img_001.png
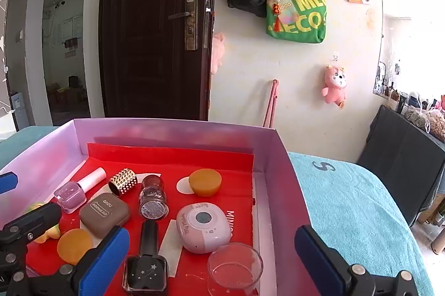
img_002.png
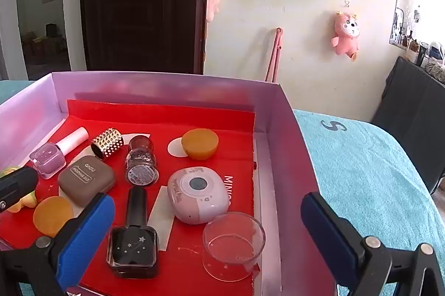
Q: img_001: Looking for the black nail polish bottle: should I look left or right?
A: Left.
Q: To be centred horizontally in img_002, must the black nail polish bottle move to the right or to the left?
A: Right.
